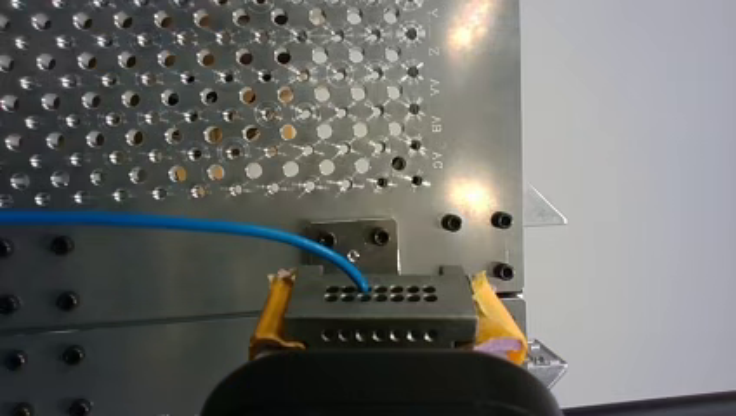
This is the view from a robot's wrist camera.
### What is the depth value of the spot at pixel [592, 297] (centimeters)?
That's 34.7 cm.

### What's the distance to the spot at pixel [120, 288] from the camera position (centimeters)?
Close to 28.5 cm.

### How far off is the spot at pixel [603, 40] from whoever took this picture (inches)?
12.6 in from the camera.

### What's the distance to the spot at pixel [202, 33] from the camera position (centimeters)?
It's about 27.5 cm away.

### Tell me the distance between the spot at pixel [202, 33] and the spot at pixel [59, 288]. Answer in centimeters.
Estimated: 15.6 cm.

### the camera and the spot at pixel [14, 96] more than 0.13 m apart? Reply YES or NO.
YES

